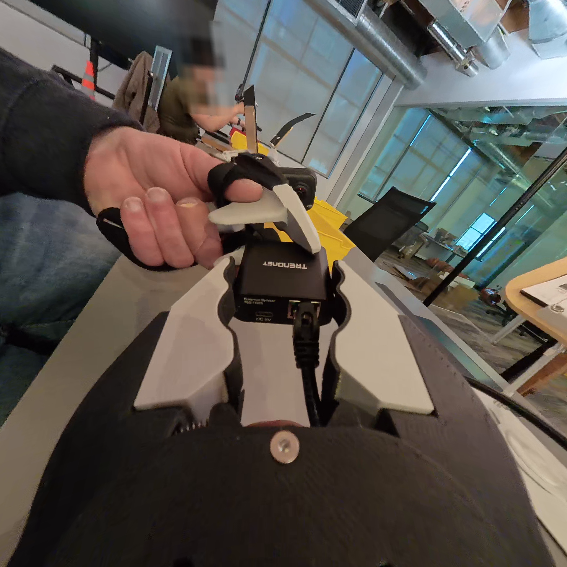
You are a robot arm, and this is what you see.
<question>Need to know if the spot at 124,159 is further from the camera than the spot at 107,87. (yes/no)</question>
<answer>no</answer>
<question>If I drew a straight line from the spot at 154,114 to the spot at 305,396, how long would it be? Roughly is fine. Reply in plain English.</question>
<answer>The distance is about 213 centimeters.</answer>
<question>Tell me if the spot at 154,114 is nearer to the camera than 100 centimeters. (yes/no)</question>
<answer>no</answer>
